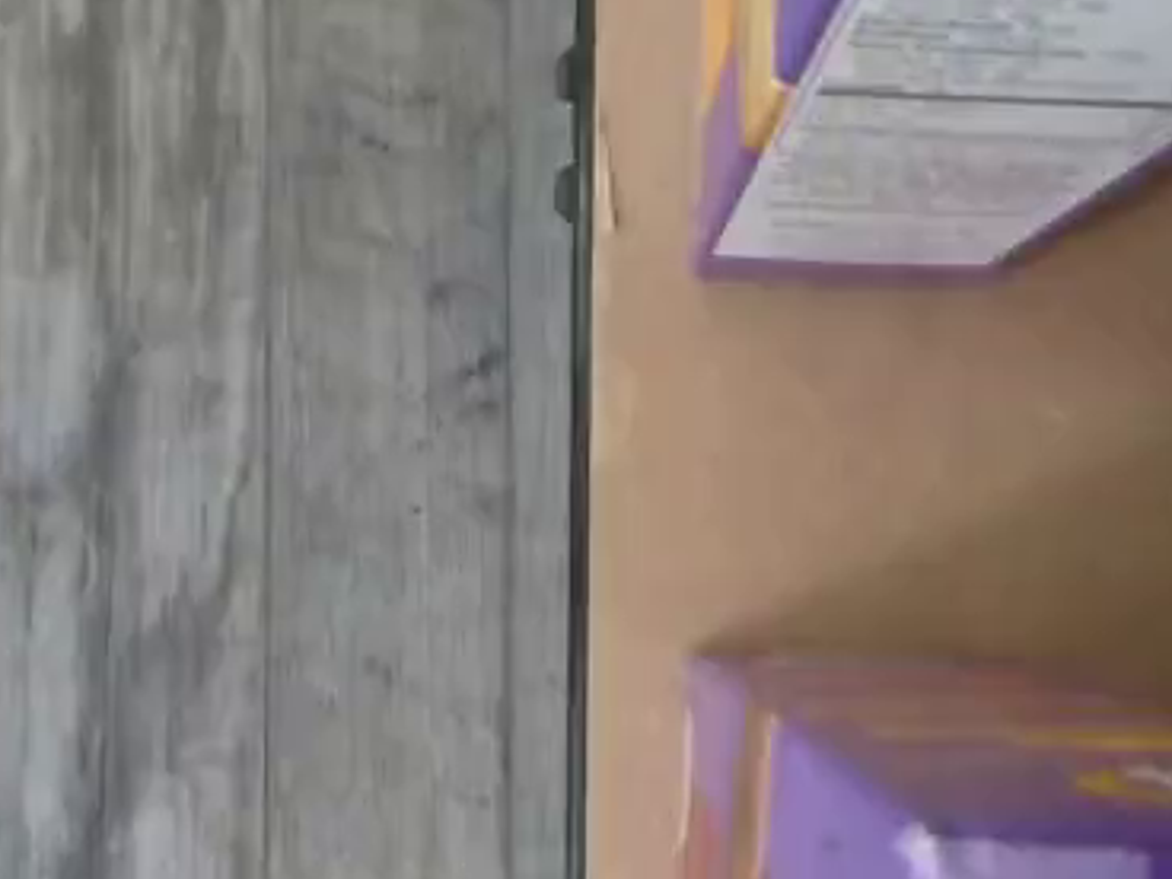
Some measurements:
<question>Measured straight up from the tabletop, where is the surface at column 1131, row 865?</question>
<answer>20.1 cm</answer>
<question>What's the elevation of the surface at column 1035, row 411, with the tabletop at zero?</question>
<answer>0.0 cm</answer>
